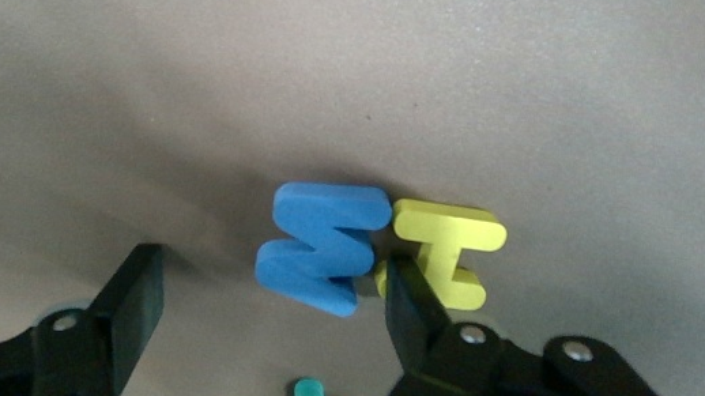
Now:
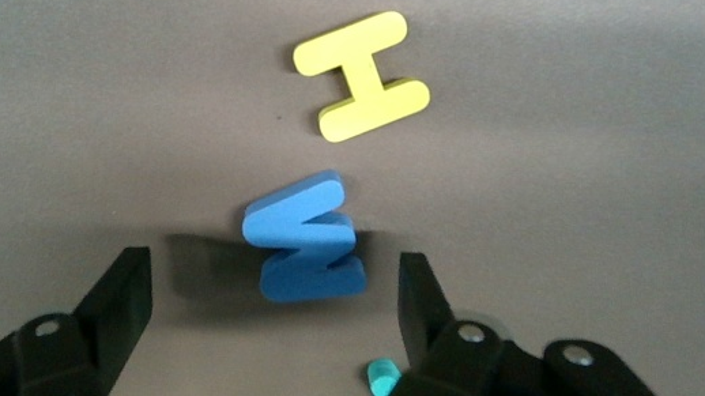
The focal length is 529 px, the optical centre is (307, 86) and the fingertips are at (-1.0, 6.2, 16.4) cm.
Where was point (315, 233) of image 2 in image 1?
[339, 242]
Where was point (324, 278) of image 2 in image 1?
[320, 287]
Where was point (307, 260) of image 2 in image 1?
[316, 262]
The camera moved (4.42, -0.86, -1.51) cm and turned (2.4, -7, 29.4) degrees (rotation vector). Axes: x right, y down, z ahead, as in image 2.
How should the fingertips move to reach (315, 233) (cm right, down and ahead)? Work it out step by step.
Same point in image 1: (339, 242)
Lens distortion: small
With the camera's turn undone = (339, 242) rotated by (-2.4, 7, -29.4) degrees = (484, 216)
Shift in x = 484 - 315 = 169 px
Pixels from centre = 484 - 307 = 177 px
Depth = (focal length * move right - pixels from centre * move ahead) / shift = (529 * 4.42 - 177 * (-1.51)) / 169 = (2338.18 - (-267.27)) / 169 = 2605.45 / 169 = 15.4 cm
Right of the camera = (x - centre x) * depth / focal length = (315 - 307) * 15.4 / 529 = 0.2 cm
Down from the camera = (y - centre y) * depth / focal length = (233 - 86) * 15.4 / 529 = 4.3 cm
From the fingertips = (right, down, depth) - fingertips = (0.2, 4.3, 15.4) - (-1.0, 6.2, 16.4) = (1.2, -1.9, -1.0) cm
Would closing now pinch that exact spot? no
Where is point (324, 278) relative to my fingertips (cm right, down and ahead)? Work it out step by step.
Same point in image 1: (320, 287)
Lens distortion: small
With the camera's turn undone = (320, 287) rotated by (-2.4, 7, -29.4) degrees = (490, 266)
Shift in x = 490 - 324 = 166 px
Pixels from centre = 490 - 307 = 183 px
Depth = (focal length * move right - pixels from centre * move ahead) / shift = (529 * 4.42 - 183 * (-1.51)) / 166 = (2338.18 - (-276.33)) / 166 = 2614.51 / 166 = 15.8 cm
Right of the camera = (x - centre x) * depth / focal length = (324 - 307) * 15.8 / 529 = 0.5 cm
Down from the camera = (y - centre y) * depth / focal length = (278 - 86) * 15.8 / 529 = 5.7 cm
From the fingertips = (right, down, depth) - fingertips = (0.5, 5.7, 15.8) - (-1.0, 6.2, 16.4) = (1.5, -0.5, -0.6) cm
Would closing now pinch that exact spot? yes
